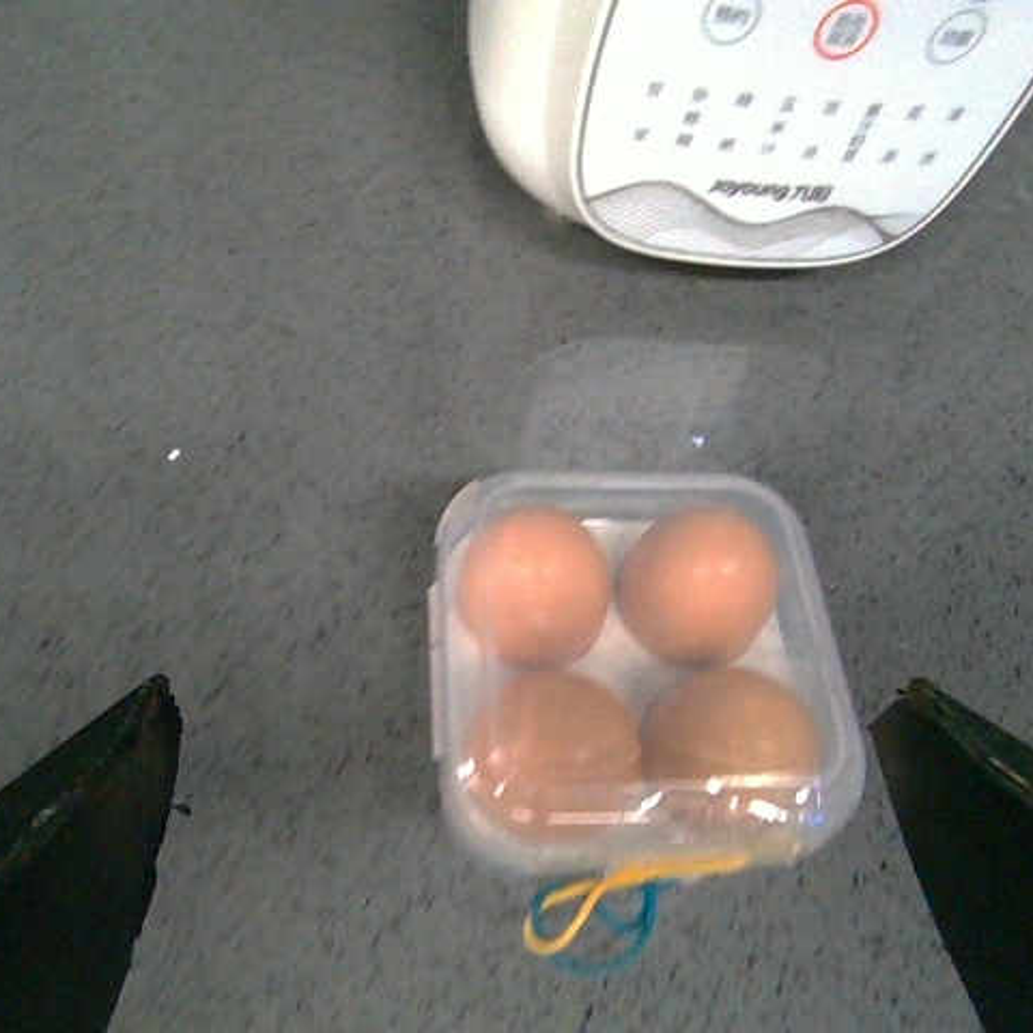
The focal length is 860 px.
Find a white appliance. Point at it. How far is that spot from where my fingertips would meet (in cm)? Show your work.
Where the fingertips would meet: at (526, 711), depth ≈ 10.2 cm
White appliance: at (788, 134), depth ≈ 29.3 cm
Forward = object depth − fingertip depth = 29.3 − 10.2 = 19.1 cm
Right of the fingertips ≈ 10.7 cm
Down from the fingertips ≈ -15.7 cm
Total distance = √(forward² + right² + down²) = √(19.1² + 10.7² + (-15.7)²) = 26.9 cm
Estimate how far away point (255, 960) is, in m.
0.217
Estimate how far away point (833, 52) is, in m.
0.270
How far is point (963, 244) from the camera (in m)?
0.404
